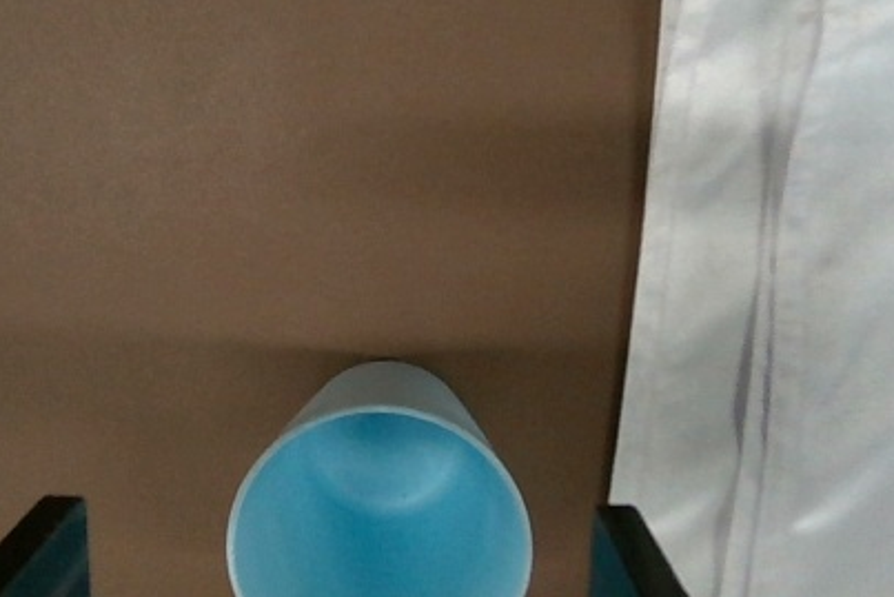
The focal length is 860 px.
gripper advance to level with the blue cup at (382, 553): 111 millimeters
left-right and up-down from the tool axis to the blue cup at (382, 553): right: 6 millimeters, down: 57 millimeters
